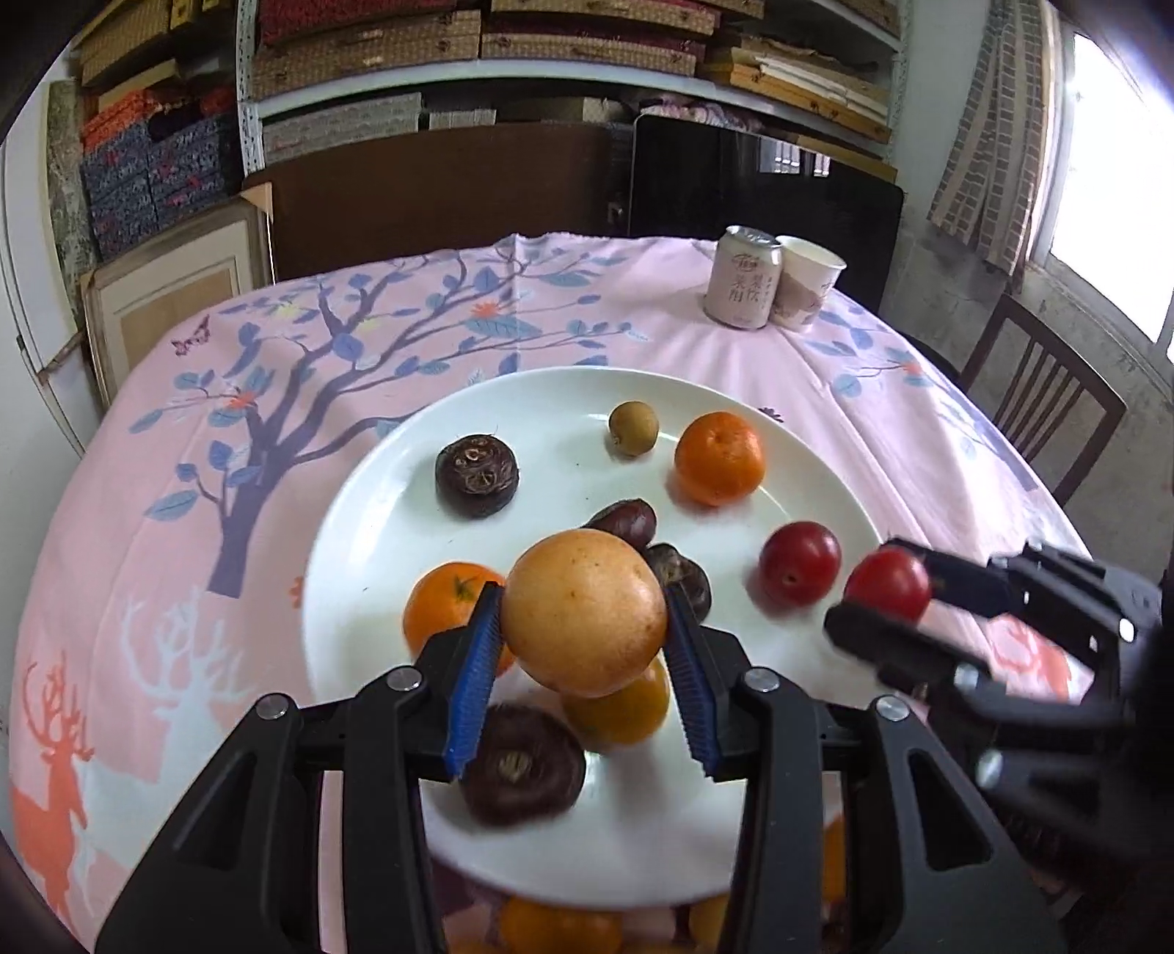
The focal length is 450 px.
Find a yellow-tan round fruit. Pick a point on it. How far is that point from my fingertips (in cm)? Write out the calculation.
Where the fingertips would meet: at (580, 601), depth ≈ 13.1 cm
Yellow-tan round fruit: at (585, 617), depth ≈ 9.9 cm
Forward = object depth − fingertip depth = 9.9 − 13.1 = -3.2 cm
Right of the fingertips ≈ 0.1 cm
Down from the fingertips ≈ -0.5 cm
Total distance = √(forward² + right² + down²) = √((-3.2)² + 0.1² + (-0.5)²) = 3.2 cm
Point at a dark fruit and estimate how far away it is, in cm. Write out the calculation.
Position in the image: (475, 468)
Opposite edges: (435, 475), (518, 475)
Span in pixels = 518 − 435 = 83 px
Actual span ≈ 3.9 cm
Depth = focal length × actual span ÷ span in pixels = 450 × 3.9 ÷ 83 = 21.1 cm
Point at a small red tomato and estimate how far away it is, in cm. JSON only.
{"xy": [800, 558], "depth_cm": 17.3}
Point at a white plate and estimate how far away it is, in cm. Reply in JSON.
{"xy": [650, 833], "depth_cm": 12.1}
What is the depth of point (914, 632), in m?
0.092
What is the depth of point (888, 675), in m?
0.091
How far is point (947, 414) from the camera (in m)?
0.313
